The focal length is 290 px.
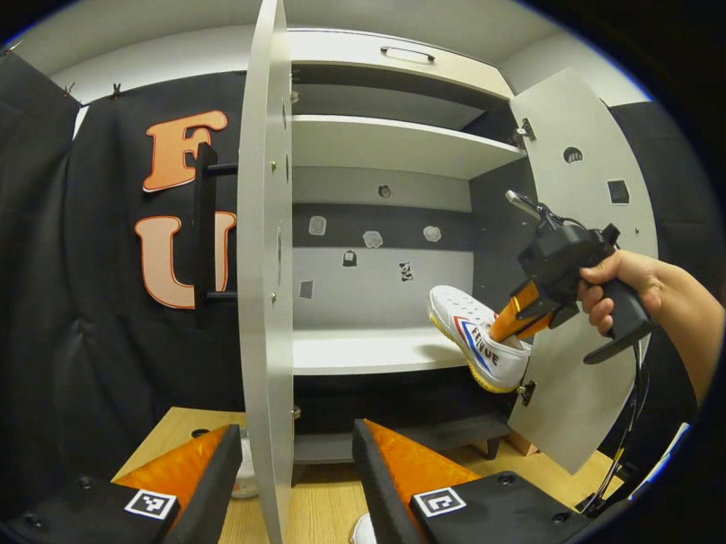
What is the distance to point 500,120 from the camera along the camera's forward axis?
55.6cm

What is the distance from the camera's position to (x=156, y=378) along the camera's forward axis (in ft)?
2.313

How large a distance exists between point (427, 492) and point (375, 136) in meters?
0.538

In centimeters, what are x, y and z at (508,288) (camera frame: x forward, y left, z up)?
(62.0, -34.8, -3.6)

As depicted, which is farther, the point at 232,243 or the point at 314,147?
the point at 232,243

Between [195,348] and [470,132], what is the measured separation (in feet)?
3.589

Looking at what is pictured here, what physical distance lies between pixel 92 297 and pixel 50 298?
0.490 ft

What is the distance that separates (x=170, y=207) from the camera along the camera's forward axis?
682 millimetres

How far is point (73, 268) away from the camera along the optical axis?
1.704 ft

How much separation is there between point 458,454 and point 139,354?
98.5cm

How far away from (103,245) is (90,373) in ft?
1.586

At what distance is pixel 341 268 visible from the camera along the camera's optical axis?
0.673 metres

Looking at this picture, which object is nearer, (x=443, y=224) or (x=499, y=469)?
(x=499, y=469)

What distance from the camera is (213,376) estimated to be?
0.757 metres

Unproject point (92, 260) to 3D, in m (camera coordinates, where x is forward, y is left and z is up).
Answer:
(0.581, 0.802, 0.062)

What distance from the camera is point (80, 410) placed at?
1.504 feet

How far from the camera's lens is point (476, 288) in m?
0.747

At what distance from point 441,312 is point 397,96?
1.791 feet

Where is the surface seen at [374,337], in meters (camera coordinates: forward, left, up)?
(0.590, -0.027, -0.156)

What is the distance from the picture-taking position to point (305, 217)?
627 millimetres
